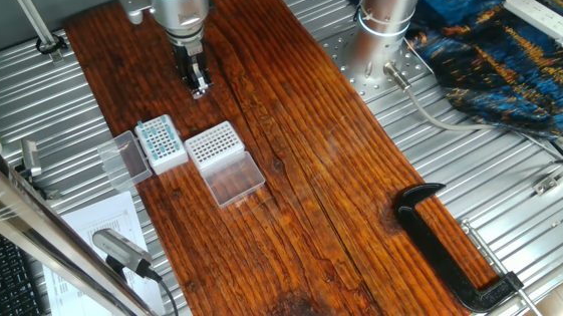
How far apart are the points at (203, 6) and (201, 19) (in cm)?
2.4
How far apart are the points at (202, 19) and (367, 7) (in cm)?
46.0
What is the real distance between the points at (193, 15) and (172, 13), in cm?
3.5
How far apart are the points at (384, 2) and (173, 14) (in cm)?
50.7
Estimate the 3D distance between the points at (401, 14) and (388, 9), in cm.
3.7
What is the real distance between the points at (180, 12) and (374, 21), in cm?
52.2
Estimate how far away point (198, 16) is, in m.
0.767
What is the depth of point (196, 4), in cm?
74.3
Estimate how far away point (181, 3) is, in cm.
72.6
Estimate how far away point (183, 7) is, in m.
0.732
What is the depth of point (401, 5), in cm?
102.6
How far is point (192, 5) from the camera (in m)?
0.737
